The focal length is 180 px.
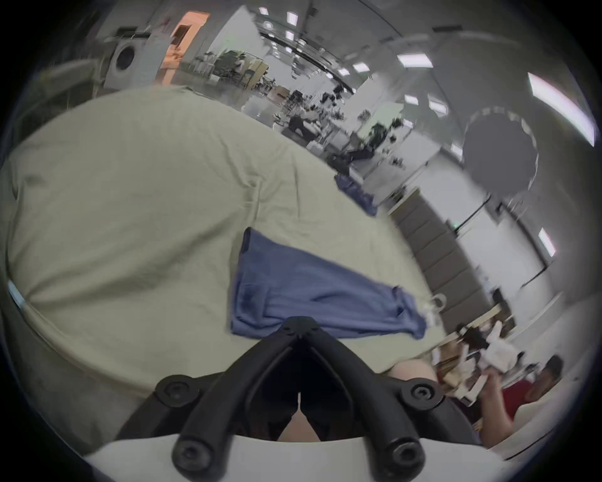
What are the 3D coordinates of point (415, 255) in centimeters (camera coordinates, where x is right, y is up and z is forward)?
(85.6, -10.6, 116.0)

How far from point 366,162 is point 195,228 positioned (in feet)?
14.227

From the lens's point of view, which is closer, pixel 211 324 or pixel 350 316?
pixel 211 324

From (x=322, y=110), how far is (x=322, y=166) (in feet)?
11.112

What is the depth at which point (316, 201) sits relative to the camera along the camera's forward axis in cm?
59.2

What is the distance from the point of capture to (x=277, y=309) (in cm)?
24.5

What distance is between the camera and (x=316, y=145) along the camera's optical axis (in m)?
3.240

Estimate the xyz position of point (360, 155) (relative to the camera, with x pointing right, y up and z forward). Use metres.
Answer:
(0.975, 1.415, 2.594)

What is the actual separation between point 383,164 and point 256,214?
3786mm

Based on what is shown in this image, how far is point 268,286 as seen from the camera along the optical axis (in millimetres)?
259

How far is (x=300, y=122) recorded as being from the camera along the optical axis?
3424 millimetres

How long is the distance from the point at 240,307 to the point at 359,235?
1.795 feet

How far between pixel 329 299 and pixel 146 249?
12.36 inches

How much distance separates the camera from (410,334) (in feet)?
1.568

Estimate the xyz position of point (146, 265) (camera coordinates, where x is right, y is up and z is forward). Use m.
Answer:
(-0.186, -0.029, 0.160)

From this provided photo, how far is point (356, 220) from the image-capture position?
2.489 ft

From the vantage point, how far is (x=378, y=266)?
23.56 inches

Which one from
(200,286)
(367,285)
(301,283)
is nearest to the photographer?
(200,286)

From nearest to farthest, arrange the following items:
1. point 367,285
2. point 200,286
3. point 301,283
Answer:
point 200,286 → point 301,283 → point 367,285

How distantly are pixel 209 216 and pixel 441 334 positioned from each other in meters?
1.202

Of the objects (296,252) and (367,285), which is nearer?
(296,252)

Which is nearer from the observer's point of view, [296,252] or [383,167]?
[296,252]

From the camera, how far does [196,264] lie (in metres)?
0.209
